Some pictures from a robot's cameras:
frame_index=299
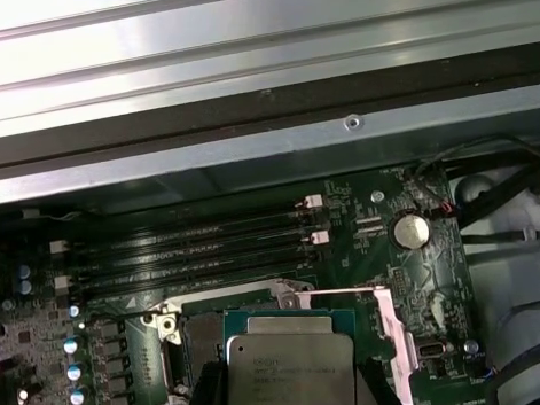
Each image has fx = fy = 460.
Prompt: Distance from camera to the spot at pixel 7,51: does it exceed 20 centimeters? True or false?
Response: True

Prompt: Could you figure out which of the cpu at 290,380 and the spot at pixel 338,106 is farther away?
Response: Farther: the cpu at 290,380

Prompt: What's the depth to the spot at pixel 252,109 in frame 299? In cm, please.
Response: Estimated at 12.3 centimeters.

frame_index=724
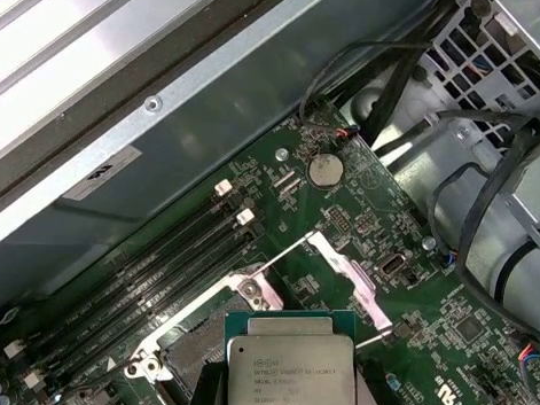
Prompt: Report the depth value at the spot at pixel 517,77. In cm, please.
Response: It's about 22.2 centimeters away.

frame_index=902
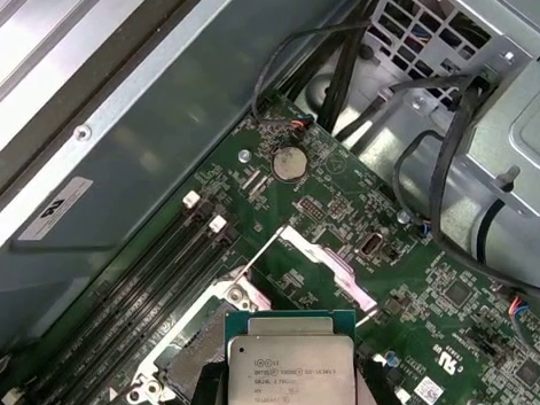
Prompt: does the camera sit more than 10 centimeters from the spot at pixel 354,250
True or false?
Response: True

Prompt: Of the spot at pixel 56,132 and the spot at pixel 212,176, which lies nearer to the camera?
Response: I'd say the spot at pixel 56,132.

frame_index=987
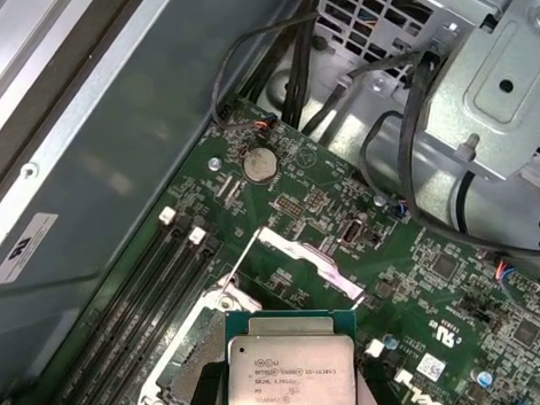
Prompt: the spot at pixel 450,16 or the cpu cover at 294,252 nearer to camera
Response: Should be the spot at pixel 450,16.

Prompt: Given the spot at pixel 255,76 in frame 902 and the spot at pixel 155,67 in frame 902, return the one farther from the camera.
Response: The spot at pixel 255,76 in frame 902 is farther.

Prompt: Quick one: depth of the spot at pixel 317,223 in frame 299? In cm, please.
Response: The camera is 26.3 centimeters from the spot at pixel 317,223 in frame 299.

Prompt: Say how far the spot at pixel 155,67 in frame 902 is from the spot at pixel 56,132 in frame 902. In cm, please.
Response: approx 3.3 centimeters

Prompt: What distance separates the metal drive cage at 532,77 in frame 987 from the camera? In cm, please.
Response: It's roughly 19.4 centimeters from the lens.

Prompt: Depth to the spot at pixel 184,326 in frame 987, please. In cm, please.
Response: It's roughly 26.5 centimeters from the lens.

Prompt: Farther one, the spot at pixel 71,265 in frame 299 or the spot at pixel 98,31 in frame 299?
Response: The spot at pixel 98,31 in frame 299 is further.

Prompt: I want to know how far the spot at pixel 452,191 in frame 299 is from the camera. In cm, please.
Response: Estimated at 29.3 centimeters.

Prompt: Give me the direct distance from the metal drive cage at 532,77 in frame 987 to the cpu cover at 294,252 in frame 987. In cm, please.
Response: Estimated: 14.8 centimeters.

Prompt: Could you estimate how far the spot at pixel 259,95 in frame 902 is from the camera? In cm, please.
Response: Its depth is about 26.8 centimeters.

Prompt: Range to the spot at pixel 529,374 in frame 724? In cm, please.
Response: That's 26.4 centimeters.

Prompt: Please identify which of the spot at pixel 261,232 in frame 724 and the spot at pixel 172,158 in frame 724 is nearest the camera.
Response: The spot at pixel 172,158 in frame 724 is nearer.

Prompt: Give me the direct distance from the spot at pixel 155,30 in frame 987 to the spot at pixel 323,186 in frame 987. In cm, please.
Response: About 16.1 centimeters apart.

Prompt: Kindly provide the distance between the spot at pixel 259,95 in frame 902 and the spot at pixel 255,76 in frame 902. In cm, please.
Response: It comes to 3.4 centimeters.

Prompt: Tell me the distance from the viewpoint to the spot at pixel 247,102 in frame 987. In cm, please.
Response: 27.7 centimeters.

